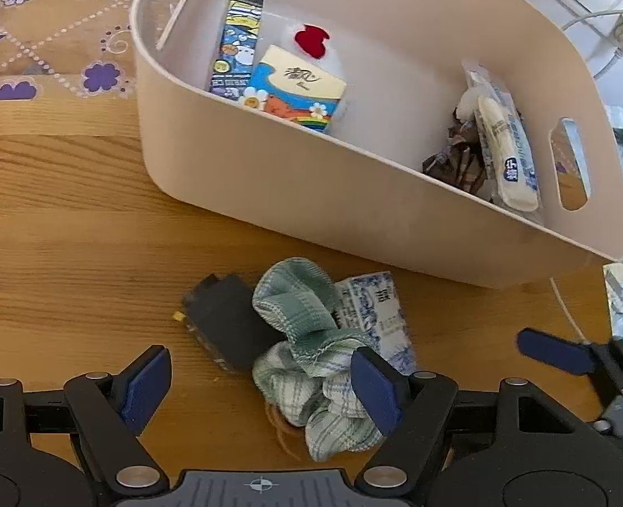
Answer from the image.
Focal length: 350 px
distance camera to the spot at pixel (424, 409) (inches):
3
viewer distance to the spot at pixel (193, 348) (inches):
7
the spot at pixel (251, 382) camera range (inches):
7
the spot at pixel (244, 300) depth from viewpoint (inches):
6
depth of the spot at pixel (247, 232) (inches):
8
